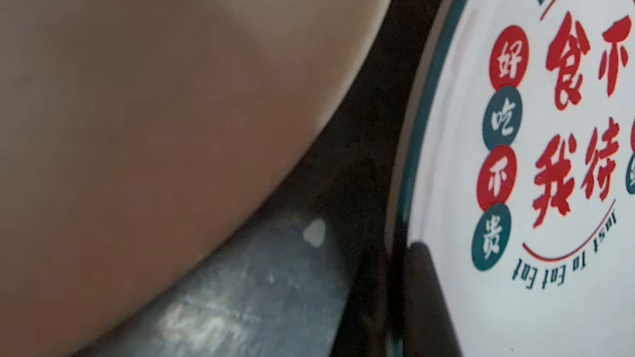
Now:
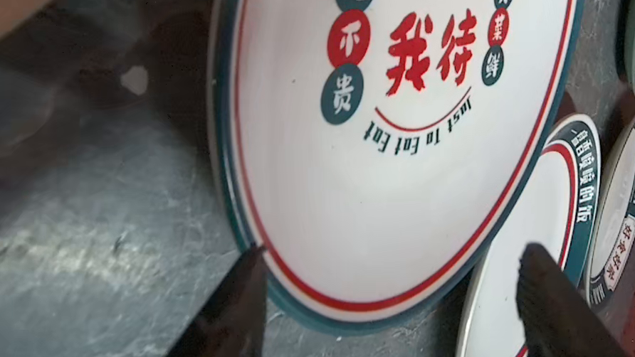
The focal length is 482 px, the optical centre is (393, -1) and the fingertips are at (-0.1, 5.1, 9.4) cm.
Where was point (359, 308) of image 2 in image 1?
out of view
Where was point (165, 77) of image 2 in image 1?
[339, 225]
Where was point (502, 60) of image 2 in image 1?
out of view
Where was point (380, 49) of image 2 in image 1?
[526, 181]
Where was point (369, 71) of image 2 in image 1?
[516, 206]
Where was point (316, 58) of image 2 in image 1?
[467, 205]
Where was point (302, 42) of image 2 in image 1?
[455, 193]
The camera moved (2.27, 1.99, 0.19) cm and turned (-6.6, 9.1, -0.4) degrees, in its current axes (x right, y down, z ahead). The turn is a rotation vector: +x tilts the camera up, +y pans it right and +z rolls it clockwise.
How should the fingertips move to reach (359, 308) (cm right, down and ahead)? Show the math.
Same point in image 1: out of view, so can't triangulate
Estimated depth ≈ 15.2 cm
Right of the camera ≈ -1.1 cm
Down from the camera ≈ 9.2 cm
From the fingertips = (right, down, depth) - fingertips = (-1.1, 9.2, 15.2) - (-0.1, 5.1, 9.4) = (-1.0, 4.1, 5.8) cm
Between the fingers? no
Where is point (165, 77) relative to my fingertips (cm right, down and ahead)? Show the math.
Same point in image 1: (339, 225)
Lens distortion: small
With the camera's turn undone = (339, 225) rotated by (6.6, -9.1, 0.4) degrees = (262, 165)
Disparity in x = 262 - 165 = 97 px
Pixels from centre = 262 - 393 = -131 px
Depth = (focal length × move right - pixels from centre × move ahead) / disparity = (482 × 2.27 - (-131) × 0.19) / 97 = (1094.14 - (-24.89)) / 97 = 1119.03 / 97 = 11.5 cm
Right of the camera = (x - centre x) × depth / focal length = (165 - 393) × 11.5 / 482 = -5.4 cm
Down from the camera = (y - centre y) × depth / focal length = (77 - (-1)) × 11.5 / 482 = 1.9 cm
From the fingertips = (right, down, depth) - fingertips = (-5.4, 1.9, 11.5) - (-0.1, 5.1, 9.4) = (-5.3, -3.2, 2.1) cm
Between the fingers? no
